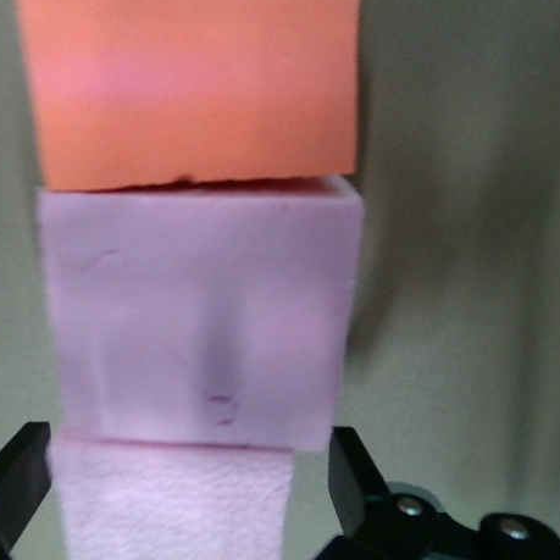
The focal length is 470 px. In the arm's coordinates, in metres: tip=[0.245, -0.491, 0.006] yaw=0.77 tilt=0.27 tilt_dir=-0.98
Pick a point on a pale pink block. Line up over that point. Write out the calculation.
Pale pink block: pixel (175, 511)
Where the gripper would land: (196, 417)
Offset right in the picture ≈ 0.001 m
Offset up in the picture ≈ 0.018 m (as if seen from straight overhead; perspective puts the point's pixel below the landing spot)
Picture right, in the arm's axes = (cos(yaw), sin(yaw)) = (cos(0.77), sin(0.77)) = (0.718, 0.696)
Picture up, in the arm's axes = (-sin(yaw), cos(yaw)) = (-0.696, 0.718)
Move = offset right * picture right + offset up * picture up = 0.001 * (0.718, 0.696) + 0.018 * (-0.696, 0.718) = (-0.012, 0.014) m
Target = tip + move = (0.245, -0.491) + (-0.012, 0.014) = (0.233, -0.477) m
Distance to move = sqrt((-0.012)^2 + 0.014^2) = 0.018 m
Lined up before moving (within 0.02 m)? 0.018 < 0.02, so yes
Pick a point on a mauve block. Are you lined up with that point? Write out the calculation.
Mauve block: pixel (199, 317)
Where the gripper would land: (196, 417)
Offset right in the picture ≈ 0.010 m
Offset up in the picture ≈ 0.072 m
Picture right, in the arm's axes = (cos(yaw), sin(yaw)) = (cos(0.77), sin(0.77)) = (0.718, 0.696)
Picture up, in the arm's axes = (-sin(yaw), cos(yaw)) = (-0.696, 0.718)
Move = offset right * picture right + offset up * picture up = 0.010 * (0.718, 0.696) + 0.072 * (-0.696, 0.718) = (-0.043, 0.059) m
Target = tip + move = (0.245, -0.491) + (-0.043, 0.059) = (0.202, -0.432) m
Distance to move = sqrt((-0.043)^2 + 0.059^2) = 0.073 m
Lined up (within 0.02 m)? 0.073 >= 0.02, so no
